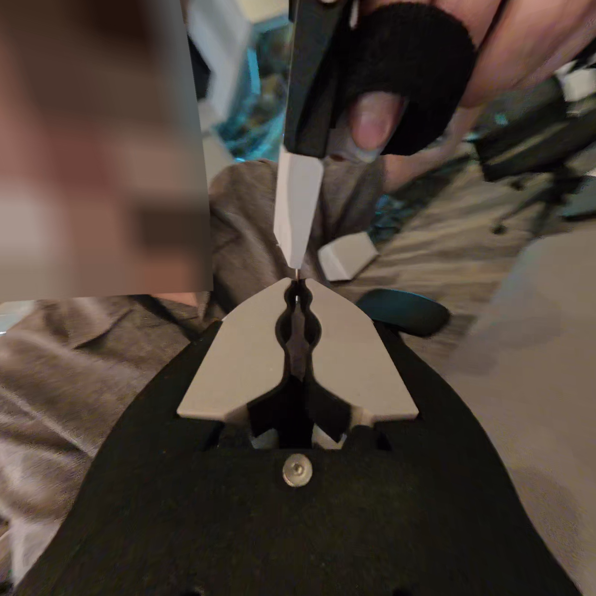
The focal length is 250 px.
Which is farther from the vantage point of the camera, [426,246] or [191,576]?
[426,246]

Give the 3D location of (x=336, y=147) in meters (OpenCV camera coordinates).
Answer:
(0.015, -0.058, 0.097)

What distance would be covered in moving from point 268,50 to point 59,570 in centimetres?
421.7

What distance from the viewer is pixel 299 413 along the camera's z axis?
12.43 inches

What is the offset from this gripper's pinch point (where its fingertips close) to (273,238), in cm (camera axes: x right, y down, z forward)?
(-3.3, -7.3, 19.6)

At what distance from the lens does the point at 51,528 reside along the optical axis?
0.700ft

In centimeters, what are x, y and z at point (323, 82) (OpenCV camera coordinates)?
(0.8, -6.3, 7.3)

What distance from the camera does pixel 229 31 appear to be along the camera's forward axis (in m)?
2.314

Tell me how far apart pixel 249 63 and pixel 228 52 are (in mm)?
286

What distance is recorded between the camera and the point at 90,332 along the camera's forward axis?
0.267 meters

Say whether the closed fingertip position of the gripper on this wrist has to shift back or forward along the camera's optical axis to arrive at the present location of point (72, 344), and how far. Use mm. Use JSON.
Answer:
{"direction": "forward", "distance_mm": 114}

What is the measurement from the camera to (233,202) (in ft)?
1.106

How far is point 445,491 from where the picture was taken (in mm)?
47

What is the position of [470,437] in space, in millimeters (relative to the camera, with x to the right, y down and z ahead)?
(41, 33, 60)

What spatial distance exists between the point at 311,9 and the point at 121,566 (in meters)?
0.117

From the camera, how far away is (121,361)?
0.258 m

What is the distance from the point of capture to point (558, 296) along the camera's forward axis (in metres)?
0.292

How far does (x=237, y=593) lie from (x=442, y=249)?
2509 millimetres

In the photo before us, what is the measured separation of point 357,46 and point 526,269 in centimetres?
42.0

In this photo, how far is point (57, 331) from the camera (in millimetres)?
269

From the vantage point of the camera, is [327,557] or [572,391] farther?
[572,391]

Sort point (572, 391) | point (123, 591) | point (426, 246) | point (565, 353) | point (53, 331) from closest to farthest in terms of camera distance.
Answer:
1. point (123, 591)
2. point (572, 391)
3. point (565, 353)
4. point (53, 331)
5. point (426, 246)

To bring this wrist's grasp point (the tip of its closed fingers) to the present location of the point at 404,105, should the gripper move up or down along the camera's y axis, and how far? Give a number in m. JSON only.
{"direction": "up", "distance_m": 0.059}

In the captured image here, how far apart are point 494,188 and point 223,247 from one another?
10.651 ft

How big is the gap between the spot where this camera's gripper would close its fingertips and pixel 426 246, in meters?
2.617

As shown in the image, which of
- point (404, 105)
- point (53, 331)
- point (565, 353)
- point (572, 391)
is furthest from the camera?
point (53, 331)

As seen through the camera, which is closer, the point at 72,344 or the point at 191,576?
the point at 191,576
